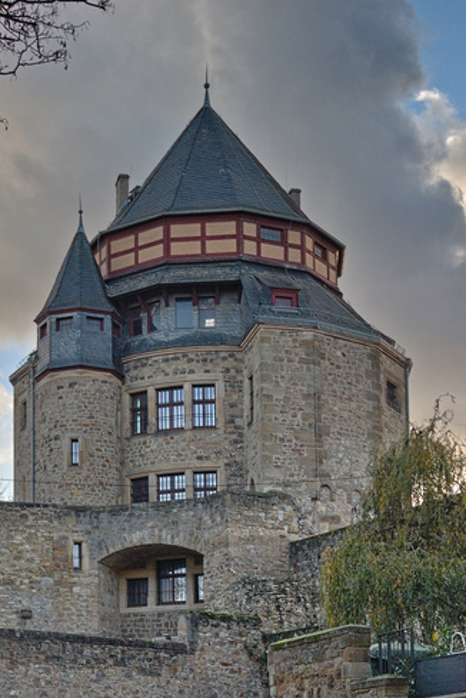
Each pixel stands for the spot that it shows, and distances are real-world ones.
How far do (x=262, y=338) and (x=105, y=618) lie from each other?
399 inches

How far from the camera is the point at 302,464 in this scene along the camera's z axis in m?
39.0

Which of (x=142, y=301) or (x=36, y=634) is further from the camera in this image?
(x=142, y=301)

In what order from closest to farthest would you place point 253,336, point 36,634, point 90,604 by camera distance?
point 36,634, point 90,604, point 253,336

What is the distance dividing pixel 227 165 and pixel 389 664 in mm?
33160

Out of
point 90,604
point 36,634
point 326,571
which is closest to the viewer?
point 326,571

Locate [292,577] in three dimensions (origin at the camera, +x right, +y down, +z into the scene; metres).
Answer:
(1.44, 5.50, 32.01)

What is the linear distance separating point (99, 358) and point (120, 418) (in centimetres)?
201

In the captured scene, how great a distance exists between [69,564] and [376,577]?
1559cm

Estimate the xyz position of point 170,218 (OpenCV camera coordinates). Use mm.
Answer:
(-2078, -4310, 45213)

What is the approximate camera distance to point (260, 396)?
129 feet

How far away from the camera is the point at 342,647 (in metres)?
17.2

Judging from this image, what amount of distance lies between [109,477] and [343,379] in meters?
7.82

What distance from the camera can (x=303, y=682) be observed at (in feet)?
60.0

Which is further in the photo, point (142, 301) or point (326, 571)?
point (142, 301)

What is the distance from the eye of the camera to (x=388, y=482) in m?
21.4

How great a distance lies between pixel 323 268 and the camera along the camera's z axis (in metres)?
48.0

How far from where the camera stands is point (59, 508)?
111ft

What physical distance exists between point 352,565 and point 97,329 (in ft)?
78.0

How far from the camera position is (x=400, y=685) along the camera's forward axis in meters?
16.0

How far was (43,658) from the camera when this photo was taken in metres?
25.6

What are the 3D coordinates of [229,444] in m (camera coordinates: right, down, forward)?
(-0.11, 2.94, 41.36)

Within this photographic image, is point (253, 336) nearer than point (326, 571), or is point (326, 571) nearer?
point (326, 571)
